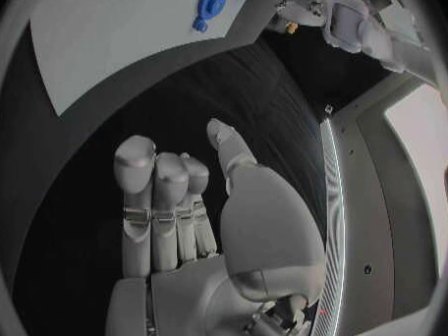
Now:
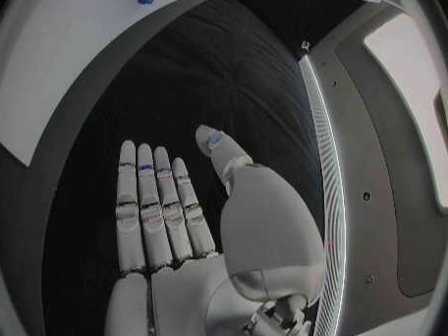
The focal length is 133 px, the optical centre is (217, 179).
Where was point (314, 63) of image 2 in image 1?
[335, 128]
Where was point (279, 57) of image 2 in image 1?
[303, 116]
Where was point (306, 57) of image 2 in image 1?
[327, 121]
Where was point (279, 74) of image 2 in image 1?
[300, 132]
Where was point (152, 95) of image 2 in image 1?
[181, 114]
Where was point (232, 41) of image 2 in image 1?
[262, 89]
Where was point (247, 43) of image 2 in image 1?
[275, 95]
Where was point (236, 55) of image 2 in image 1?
[263, 103]
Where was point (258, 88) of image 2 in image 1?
[279, 141]
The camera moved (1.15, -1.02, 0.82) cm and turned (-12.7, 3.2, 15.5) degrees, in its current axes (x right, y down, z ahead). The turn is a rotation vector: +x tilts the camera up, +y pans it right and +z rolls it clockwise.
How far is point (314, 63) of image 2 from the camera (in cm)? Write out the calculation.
In image 1: (335, 128)
Lens distortion: too large to triangulate
Depth ≈ 181.9 cm
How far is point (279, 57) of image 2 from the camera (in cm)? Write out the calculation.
In image 1: (303, 116)
Lens distortion: too large to triangulate
Depth ≈ 158.5 cm
